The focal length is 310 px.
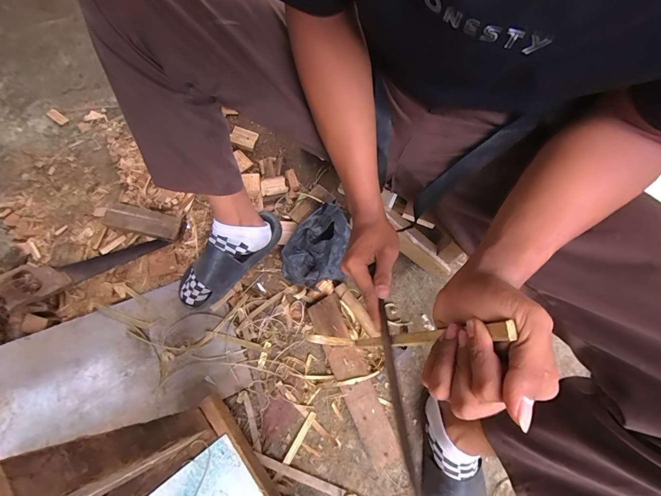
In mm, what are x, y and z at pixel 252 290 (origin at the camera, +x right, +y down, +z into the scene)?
(-181, 99, 722)

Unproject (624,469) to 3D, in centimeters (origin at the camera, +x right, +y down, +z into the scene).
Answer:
(28.4, 21.3, 30.3)

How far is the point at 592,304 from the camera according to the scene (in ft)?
0.963

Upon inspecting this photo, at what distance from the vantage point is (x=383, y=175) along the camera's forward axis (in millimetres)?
468

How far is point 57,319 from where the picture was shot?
647mm

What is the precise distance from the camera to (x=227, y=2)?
1.270ft

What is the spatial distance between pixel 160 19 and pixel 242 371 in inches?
23.61

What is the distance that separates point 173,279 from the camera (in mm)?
716

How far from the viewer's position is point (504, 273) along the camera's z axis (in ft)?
0.806

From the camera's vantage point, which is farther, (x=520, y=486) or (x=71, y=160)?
(x=71, y=160)

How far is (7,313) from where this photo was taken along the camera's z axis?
64.1 centimetres

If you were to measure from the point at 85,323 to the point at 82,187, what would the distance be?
343mm

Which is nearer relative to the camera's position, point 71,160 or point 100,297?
point 100,297

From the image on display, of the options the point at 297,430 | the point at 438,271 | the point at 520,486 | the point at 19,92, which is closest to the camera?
the point at 520,486

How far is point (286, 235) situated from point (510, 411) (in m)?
0.629

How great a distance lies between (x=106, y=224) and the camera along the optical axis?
2.355ft

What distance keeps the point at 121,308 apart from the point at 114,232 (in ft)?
0.606

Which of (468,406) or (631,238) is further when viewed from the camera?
(631,238)

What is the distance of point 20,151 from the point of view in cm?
77.0

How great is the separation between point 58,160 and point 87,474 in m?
0.814

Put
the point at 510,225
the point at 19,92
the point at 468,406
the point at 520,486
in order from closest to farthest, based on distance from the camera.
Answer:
the point at 468,406 → the point at 510,225 → the point at 520,486 → the point at 19,92

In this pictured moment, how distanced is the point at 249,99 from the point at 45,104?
31.40 inches

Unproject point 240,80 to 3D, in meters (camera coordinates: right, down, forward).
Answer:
(-0.122, -0.225, 0.423)
